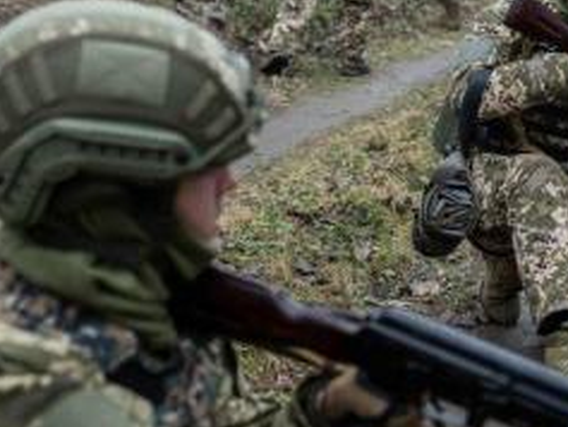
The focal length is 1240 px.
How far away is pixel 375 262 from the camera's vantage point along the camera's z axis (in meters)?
5.67

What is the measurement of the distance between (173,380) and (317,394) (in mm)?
308

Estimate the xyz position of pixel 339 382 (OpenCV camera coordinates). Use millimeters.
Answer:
(97, 293, 2173)

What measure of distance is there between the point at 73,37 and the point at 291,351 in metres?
0.69

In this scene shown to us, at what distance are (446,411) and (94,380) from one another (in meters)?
0.61

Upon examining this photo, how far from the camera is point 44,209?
73.6 inches

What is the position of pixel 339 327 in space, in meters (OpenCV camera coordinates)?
(0.09, 0.19, 2.10)

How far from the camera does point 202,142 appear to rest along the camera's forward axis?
186 cm

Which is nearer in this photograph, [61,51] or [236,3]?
[61,51]

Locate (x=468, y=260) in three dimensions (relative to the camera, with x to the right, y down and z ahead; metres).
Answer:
(0.88, 0.23, 5.89)

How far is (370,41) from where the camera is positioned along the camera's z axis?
10761 millimetres

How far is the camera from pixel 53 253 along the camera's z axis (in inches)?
73.9

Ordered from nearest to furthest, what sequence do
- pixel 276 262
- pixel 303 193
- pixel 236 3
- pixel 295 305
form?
pixel 295 305, pixel 276 262, pixel 303 193, pixel 236 3

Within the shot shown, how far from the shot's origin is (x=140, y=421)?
1.88 meters

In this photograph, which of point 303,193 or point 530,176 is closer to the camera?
point 530,176

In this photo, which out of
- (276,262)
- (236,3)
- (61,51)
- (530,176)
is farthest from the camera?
(236,3)

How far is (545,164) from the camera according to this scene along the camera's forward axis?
4428 mm

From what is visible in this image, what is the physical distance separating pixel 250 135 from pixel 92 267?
0.31 meters

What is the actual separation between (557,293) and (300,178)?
2671 mm

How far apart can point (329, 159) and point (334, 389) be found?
4922 mm

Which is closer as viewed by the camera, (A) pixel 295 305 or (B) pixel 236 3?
(A) pixel 295 305

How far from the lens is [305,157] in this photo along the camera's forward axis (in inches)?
283

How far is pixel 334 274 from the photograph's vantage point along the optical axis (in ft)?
17.9
